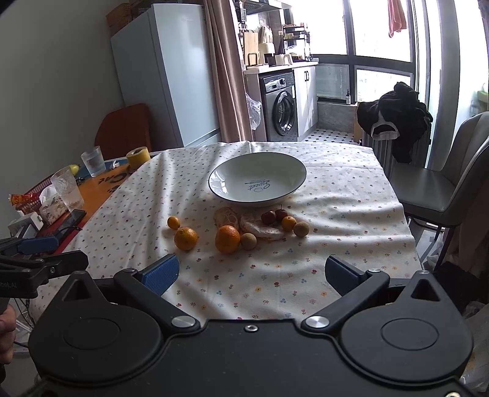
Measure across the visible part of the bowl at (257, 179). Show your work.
Real size ≈ 20.2 cm
Edge pixels: (208, 184), (306, 175)
Size in the image = sqrt((306 - 208)^2 + (184 - 175)^2) = 98 px
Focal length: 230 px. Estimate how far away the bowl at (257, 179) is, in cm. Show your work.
Depth = focal length * real size / size in the image = 230 * 20.2 / 98 = 47.4 cm
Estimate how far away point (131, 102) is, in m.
1.239
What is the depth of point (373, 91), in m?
2.305
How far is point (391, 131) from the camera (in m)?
1.047
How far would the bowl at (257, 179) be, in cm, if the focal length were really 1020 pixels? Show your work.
Depth = focal length * real size / size in the image = 1020 * 20.2 / 98 = 210.2 cm
